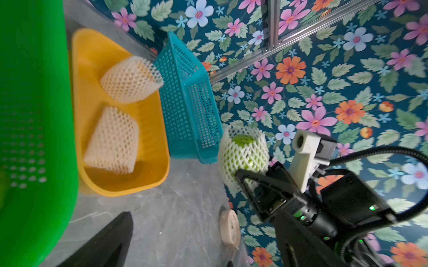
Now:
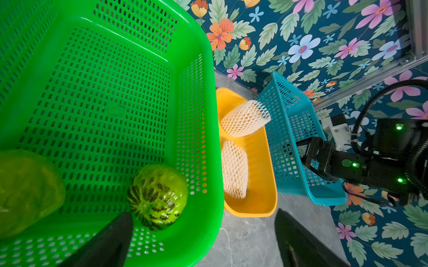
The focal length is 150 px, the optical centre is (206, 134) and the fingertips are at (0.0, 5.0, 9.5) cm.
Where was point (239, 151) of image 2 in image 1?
[126, 120]
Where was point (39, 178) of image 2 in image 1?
out of view
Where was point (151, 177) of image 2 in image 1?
out of view
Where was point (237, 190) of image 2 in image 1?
[124, 166]
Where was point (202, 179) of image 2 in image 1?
[39, 162]
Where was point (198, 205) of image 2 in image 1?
[31, 201]
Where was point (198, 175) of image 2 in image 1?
[32, 158]
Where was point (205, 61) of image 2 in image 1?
out of view
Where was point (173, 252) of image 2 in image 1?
out of view
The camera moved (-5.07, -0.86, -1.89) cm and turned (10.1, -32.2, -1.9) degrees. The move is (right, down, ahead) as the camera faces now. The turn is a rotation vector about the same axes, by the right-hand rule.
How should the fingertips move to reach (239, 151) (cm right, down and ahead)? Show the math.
Match in image 1: (126, 120)
Lens distortion: small
With the camera's turn undone = (126, 120) rotated by (-10.1, 32.2, 1.9) degrees = (217, 146)
Parallax in x = 217 − 239 = -22 px
Pixels from centre = 217 − 206 = 11 px
Depth = (focal length × move right − pixels from centre × move ahead) / parallax = (150 × (-5.07) − 11 × (-1.89)) / (-22) = (-760.5 − (-20.79)) / (-22) = -739.71 / (-22) = 33.6 cm
Right of the camera = (x − centre x) × depth / focal length = (239 − 206) × 33.6 / 150 = 7.4 cm
Down from the camera = (y − centre y) × depth / focal length = (151 − 134) × 33.6 / 150 = 3.8 cm
From the fingertips = (right, down, depth) − fingertips = (7.4, 3.8, 33.6) − (0.0, 5.0, 9.5) = (7.4, -1.2, 24.1) cm
Between the fingers? no
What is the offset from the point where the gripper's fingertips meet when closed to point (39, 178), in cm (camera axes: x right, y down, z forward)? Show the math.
Match in image 1: out of view, so can't triangulate
Estimated depth ≈ 12.8 cm
Right of the camera ≈ -14.4 cm
Down from the camera ≈ 3.5 cm
From the fingertips = (right, down, depth) − fingertips = (-14.4, 3.5, 12.8) − (0.0, 5.0, 9.5) = (-14.4, -1.5, 3.3) cm
Between the fingers? no
